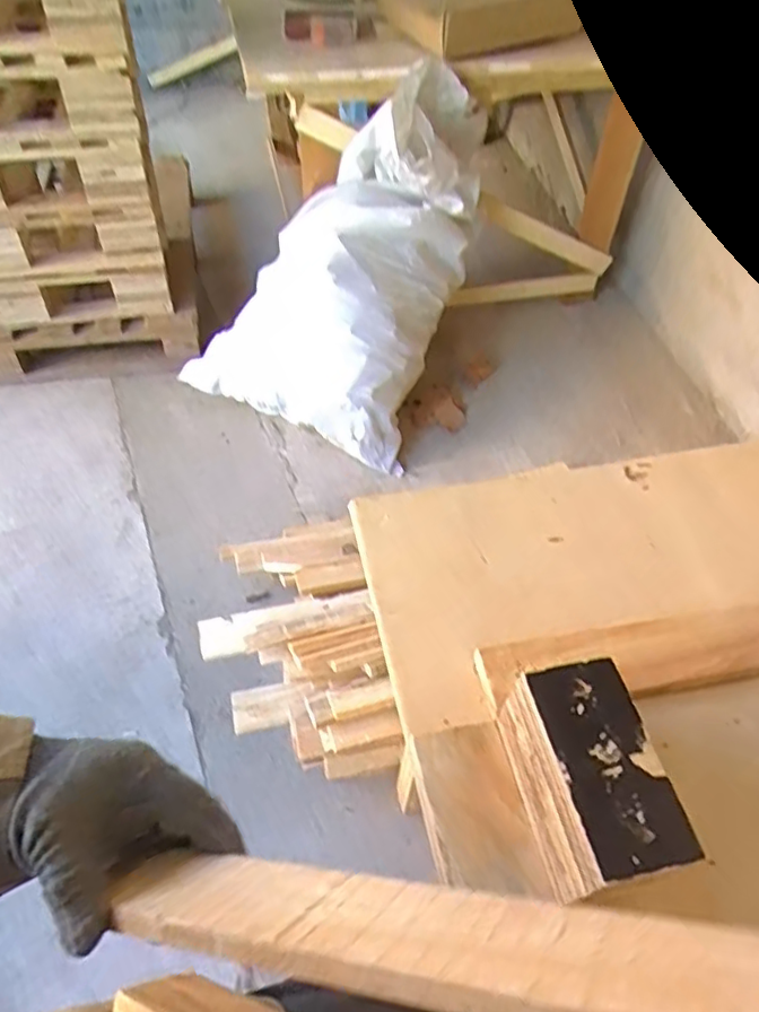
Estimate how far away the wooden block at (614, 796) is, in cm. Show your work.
Opposite edges: (559, 664), (633, 881)
Physical size: about 13.4 cm
Apparent size = sqrt((633 - 559)^2 + (881 - 664)^2) = 229 px
Focal length: about 660 px
Depth = focal length * physical size / apparent size = 660 * 13.4 / 229 = 38.6 cm
